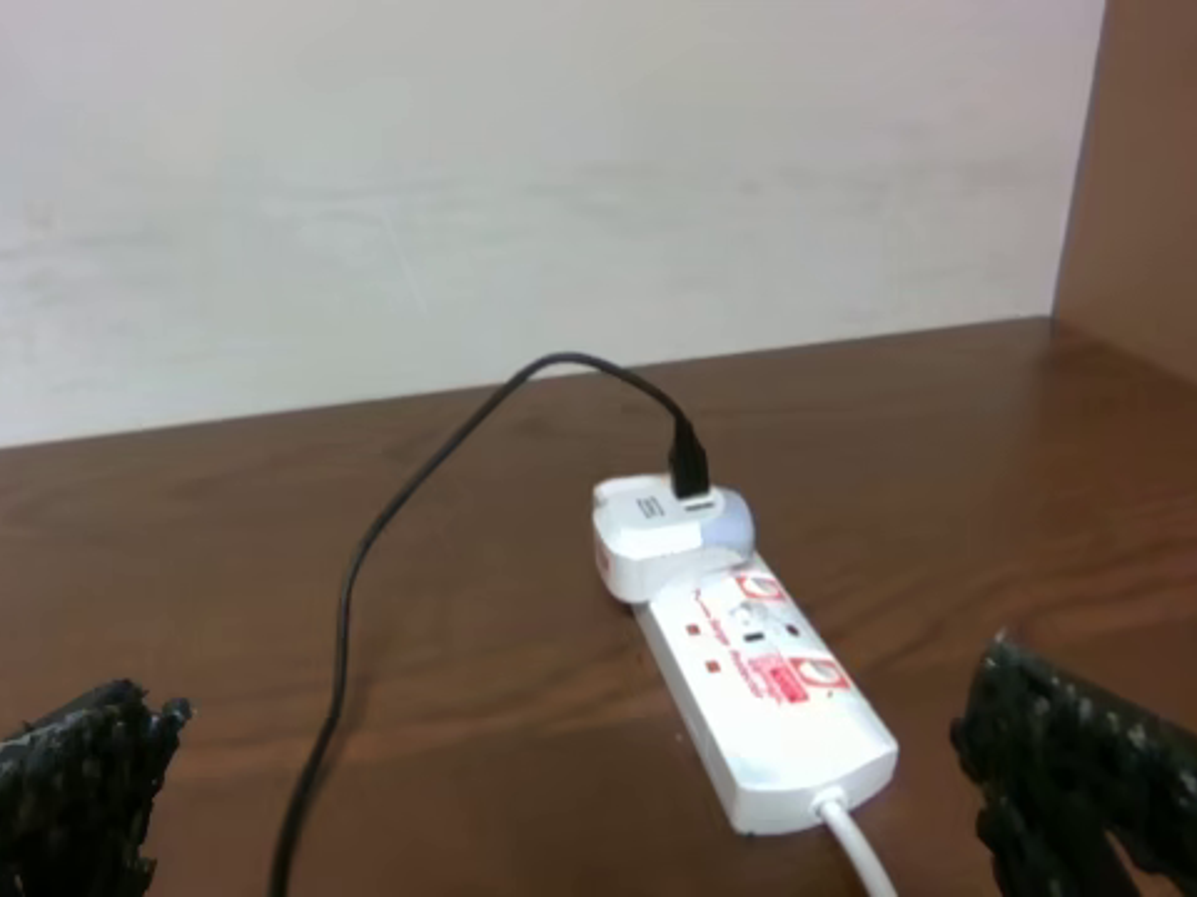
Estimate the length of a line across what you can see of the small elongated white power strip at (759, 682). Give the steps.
Physical size ~ 6.4 cm
Edge pixels: (686, 720), (826, 648)
Size in the image = sqrt((826 - 686)**2 + (720 - 648)**2) = 157 px
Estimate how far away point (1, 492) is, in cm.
53.4
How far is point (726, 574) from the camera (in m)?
0.357
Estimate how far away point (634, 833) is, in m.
0.283
